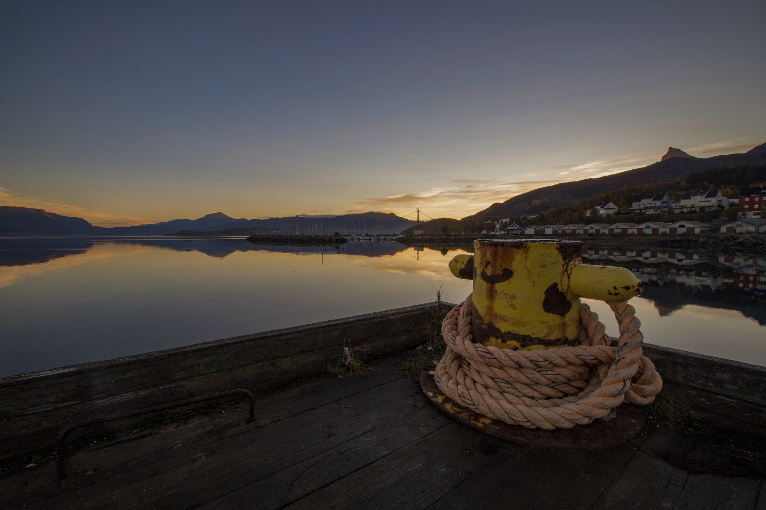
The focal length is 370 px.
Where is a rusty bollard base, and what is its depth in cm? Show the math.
Position in the image: (539, 436)
Edge pixels: (426, 396), (634, 436)
Span in pixels = √((634 - 426)² + (436 - 396)²) = 212 px
Real span ≈ 57.6 cm
Distance = focal length · real span / span in pixels = 370 · 57.6 / 212 = 100.5 cm
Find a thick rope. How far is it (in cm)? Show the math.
Position in the image: (548, 372)
Edge pixels: (436, 373), (656, 372)
Span in pixels = √((656 - 436)² + (373 - 372)²) = 220 px
Real span ≈ 62.0 cm
Distance = focal length · real span / span in pixels = 370 · 62.0 / 220 = 104.3 cm
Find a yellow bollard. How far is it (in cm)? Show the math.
Position in the image: (535, 291)
Edge pixels: (456, 275), (641, 286)
Span in pixels = √((641 - 456)² + (286 - 275)²) = 185 px
Real span ≈ 53.4 cm
Distance = focal length · real span / span in pixels = 370 · 53.4 / 185 = 106.8 cm
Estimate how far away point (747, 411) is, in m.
0.98
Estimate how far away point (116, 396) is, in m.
1.03
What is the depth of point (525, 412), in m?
0.98
